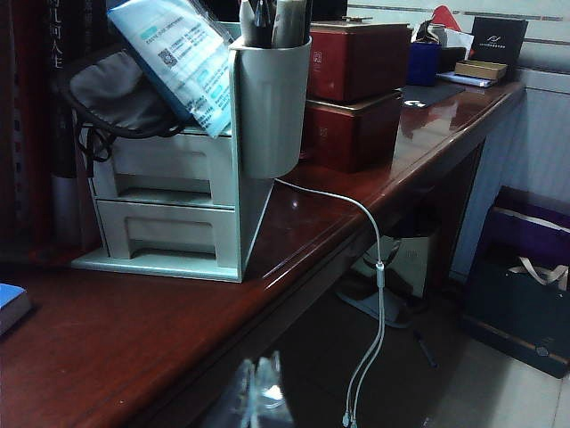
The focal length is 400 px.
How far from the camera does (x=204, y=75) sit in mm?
289

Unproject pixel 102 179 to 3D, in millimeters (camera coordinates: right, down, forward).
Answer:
(-147, -26, 319)

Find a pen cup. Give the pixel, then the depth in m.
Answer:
[272, 99], 0.289 m

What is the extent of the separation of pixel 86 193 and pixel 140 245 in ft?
0.200

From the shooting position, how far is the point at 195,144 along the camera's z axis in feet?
0.986

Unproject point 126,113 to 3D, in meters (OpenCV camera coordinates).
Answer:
(-0.115, -0.069, 0.284)

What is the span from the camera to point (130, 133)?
0.910 feet

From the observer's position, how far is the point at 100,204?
0.330 m

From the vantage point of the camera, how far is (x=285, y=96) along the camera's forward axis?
0.964 feet

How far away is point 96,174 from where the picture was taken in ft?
1.037

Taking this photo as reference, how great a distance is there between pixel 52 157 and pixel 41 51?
0.079 metres

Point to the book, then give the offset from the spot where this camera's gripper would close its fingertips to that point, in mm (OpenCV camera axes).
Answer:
[11,304], offset (-193, 29, 199)

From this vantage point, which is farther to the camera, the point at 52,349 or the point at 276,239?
the point at 276,239

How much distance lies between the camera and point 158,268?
349mm

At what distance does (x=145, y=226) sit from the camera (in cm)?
34.1

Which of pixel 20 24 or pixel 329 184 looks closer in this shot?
pixel 20 24

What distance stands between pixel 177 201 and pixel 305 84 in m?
0.137

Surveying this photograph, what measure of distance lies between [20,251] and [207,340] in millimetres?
198

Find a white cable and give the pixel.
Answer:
(378,268)
